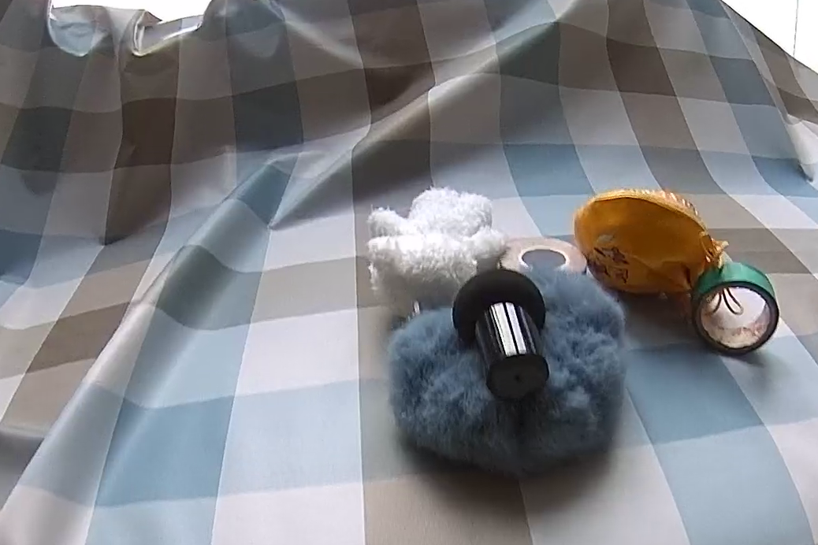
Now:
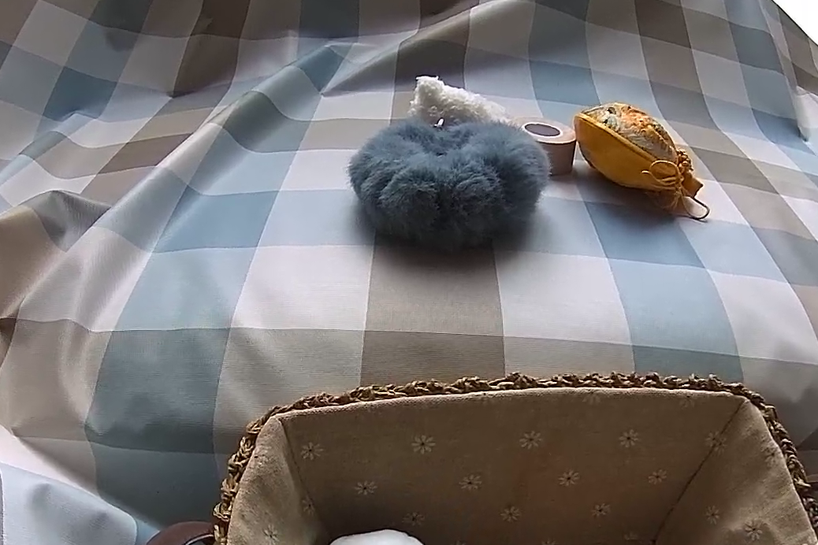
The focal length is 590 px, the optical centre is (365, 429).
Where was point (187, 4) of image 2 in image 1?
[107, 129]
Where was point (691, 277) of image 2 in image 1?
[750, 444]
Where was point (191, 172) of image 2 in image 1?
[126, 381]
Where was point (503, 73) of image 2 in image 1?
[476, 167]
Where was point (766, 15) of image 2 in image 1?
[743, 38]
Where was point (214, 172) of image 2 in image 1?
[155, 370]
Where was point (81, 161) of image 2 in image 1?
[8, 350]
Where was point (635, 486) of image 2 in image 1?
out of view
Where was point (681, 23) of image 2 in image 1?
[660, 67]
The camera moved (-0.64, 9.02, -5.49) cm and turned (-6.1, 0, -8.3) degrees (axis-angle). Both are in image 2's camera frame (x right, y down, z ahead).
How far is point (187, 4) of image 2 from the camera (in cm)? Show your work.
Same point in image 1: (107, 129)
Lens distortion: too large to triangulate
Estimated depth ≈ 46.8 cm
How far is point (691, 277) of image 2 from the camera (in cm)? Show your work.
Same point in image 1: (750, 444)
Lens distortion: too large to triangulate
Estimated depth ≈ 27.7 cm
